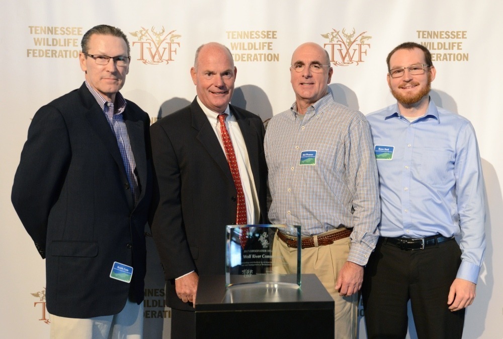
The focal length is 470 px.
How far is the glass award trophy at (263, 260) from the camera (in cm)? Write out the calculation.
Opposite edges: (225, 256), (301, 256)
Actual span ≈ 24.6 cm
Apparent span = 301 − 225 = 76 px
Depth = focal length × actual span ÷ apparent span = 470 × 24.6 ÷ 76 = 152.1 cm
